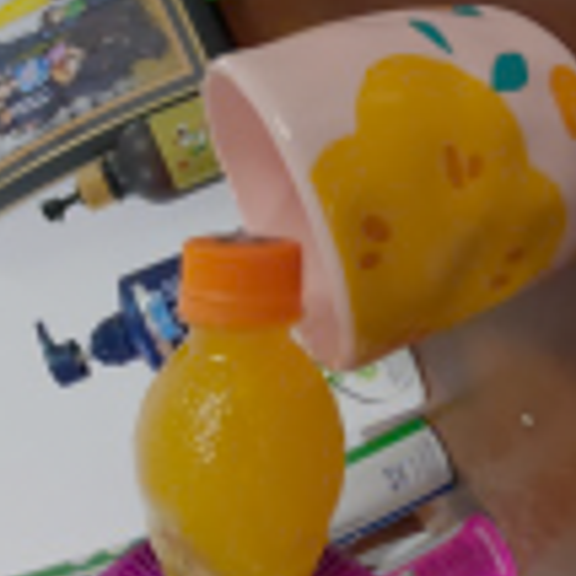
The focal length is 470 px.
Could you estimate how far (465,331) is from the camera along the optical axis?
0.817 ft

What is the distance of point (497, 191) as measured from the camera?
97mm

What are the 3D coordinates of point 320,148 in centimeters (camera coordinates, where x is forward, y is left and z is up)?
(8.5, -0.6, 2.6)

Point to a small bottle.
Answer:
(234,454)

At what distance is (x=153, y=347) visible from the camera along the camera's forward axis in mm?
307

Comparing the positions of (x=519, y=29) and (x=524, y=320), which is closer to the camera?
(x=519, y=29)

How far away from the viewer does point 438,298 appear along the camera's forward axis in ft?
0.34

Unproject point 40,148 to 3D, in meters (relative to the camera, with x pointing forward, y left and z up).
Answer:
(0.394, 0.231, 0.143)

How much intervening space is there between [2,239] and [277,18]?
37.6cm

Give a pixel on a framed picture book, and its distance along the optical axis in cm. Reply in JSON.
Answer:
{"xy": [40, 2], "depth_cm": 34.9}

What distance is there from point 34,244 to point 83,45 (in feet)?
0.75

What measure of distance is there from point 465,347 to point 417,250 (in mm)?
183

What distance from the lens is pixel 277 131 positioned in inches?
3.38

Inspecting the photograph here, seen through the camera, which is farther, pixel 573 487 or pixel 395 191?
pixel 573 487

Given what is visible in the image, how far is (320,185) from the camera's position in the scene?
0.277 ft

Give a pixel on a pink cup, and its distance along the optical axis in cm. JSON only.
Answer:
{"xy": [422, 174], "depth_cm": 9.0}

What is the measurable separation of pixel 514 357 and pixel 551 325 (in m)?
0.04

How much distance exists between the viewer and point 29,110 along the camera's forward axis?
1.270ft

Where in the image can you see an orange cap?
(244, 282)

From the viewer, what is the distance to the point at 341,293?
0.09 metres

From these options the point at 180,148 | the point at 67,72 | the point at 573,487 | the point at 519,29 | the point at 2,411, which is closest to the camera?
the point at 519,29
